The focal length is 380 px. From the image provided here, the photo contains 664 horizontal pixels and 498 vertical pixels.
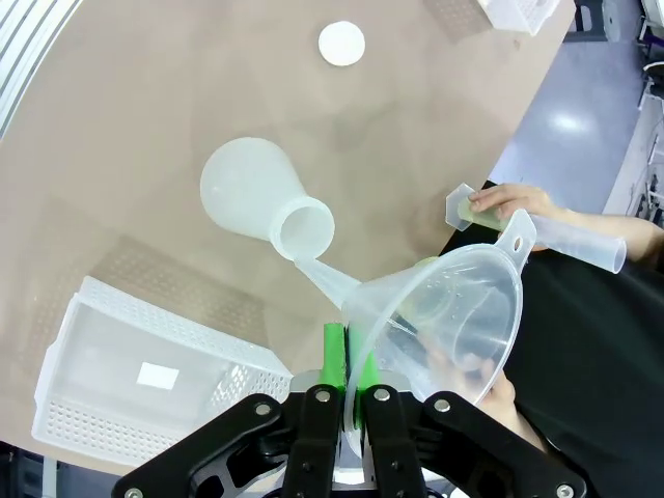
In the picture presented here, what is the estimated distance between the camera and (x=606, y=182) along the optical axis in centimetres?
284.6

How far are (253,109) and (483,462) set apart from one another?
14.95 inches

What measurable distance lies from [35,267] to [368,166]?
1.363ft

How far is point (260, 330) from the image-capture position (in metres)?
0.481

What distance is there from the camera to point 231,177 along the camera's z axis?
0.341m

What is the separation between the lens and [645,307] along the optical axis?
0.353 meters

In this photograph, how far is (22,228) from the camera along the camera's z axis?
292 mm

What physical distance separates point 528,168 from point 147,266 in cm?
228.3

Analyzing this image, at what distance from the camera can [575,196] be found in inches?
101.12

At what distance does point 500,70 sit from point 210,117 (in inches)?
17.76

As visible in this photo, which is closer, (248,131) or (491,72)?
(248,131)

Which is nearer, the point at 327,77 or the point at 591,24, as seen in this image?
the point at 327,77

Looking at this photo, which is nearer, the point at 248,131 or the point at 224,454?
the point at 224,454

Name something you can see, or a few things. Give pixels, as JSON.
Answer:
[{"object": "clear plastic funnel", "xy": [448, 321]}]

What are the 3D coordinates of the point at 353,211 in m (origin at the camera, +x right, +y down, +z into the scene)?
(0.023, -0.056, 0.480)

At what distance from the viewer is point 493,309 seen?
15.8 centimetres

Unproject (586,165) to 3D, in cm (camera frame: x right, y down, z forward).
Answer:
(205.1, -72.7, 251.6)

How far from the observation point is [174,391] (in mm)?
451
